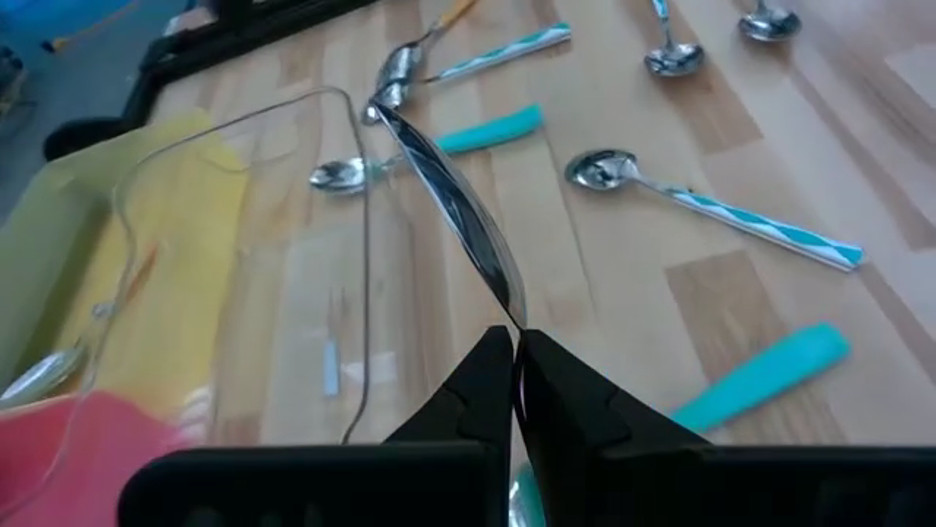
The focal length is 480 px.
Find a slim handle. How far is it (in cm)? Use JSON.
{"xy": [813, 349], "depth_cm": 21.6}
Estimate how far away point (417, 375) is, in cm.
28.3
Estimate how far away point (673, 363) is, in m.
0.24
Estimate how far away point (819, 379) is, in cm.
21.9
